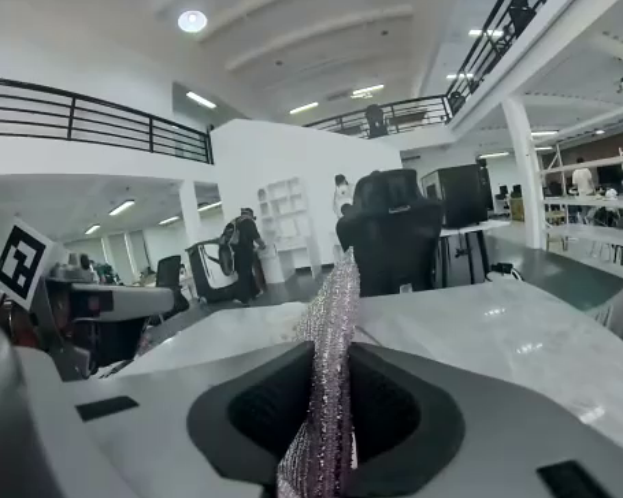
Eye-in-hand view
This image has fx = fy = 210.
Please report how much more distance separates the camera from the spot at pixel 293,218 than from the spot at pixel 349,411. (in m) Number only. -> 3.95
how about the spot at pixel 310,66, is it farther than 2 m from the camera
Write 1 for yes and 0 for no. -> 1
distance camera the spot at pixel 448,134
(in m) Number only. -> 3.88
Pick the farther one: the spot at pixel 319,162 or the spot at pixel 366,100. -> spot at pixel 366,100
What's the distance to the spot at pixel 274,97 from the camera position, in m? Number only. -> 4.92
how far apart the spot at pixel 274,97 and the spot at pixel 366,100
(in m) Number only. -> 2.48
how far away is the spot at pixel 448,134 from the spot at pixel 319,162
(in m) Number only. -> 3.22
